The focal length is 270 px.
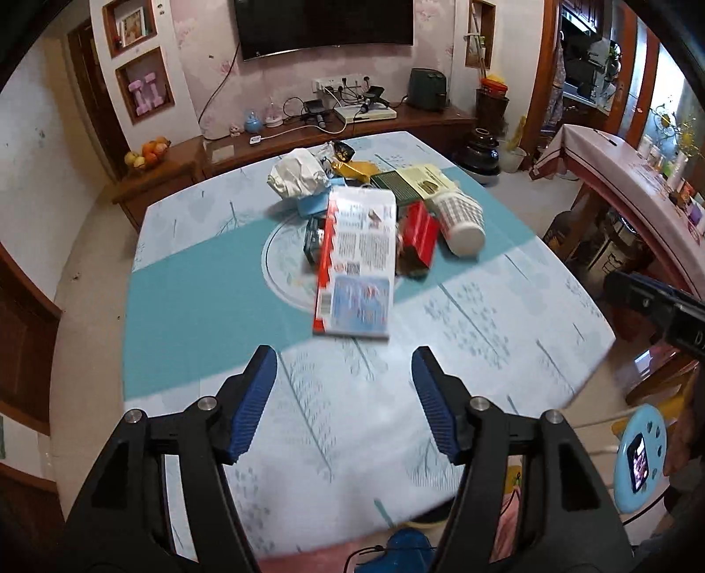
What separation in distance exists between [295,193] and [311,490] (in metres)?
0.375

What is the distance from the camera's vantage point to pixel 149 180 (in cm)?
102.5

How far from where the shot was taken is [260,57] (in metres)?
1.156

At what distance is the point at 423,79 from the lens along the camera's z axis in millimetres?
1440

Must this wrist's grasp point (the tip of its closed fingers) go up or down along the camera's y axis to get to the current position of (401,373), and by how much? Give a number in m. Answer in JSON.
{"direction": "down", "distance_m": 0.059}

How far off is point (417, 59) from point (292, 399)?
2.212 metres

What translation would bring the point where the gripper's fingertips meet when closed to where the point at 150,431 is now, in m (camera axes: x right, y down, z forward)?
(-0.061, 0.012, -0.072)

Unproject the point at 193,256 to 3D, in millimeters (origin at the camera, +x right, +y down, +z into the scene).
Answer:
(-244, -39, 381)

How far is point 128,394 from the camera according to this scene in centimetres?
23.9

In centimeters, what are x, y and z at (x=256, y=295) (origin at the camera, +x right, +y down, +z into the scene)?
(-11.4, 1.8, 32.8)

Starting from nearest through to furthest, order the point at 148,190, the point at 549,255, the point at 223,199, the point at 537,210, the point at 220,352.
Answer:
the point at 220,352 < the point at 549,255 < the point at 223,199 < the point at 148,190 < the point at 537,210

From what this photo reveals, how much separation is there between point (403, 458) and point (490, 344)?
158 mm

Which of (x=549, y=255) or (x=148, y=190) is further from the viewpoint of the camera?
(x=148, y=190)

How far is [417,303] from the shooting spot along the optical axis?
31.3 cm

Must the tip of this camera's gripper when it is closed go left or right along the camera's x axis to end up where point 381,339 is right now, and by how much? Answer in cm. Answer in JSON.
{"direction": "right", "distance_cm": 3.7}

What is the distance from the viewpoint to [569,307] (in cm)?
29.0

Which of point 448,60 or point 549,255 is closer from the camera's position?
point 549,255

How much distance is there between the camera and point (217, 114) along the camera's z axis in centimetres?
133.5

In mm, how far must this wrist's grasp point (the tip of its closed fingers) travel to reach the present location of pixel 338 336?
161

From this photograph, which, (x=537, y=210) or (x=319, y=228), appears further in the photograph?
(x=537, y=210)

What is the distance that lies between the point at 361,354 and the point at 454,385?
198 millimetres

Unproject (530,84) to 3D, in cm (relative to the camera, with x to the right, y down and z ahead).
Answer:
(146.8, -157.6, 135.7)

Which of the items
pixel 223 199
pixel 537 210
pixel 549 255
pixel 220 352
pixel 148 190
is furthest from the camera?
pixel 537 210

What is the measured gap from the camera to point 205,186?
0.512 metres

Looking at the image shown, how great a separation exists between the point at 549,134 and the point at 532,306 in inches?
92.99

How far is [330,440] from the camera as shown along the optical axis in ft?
0.729

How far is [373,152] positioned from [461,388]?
580 millimetres
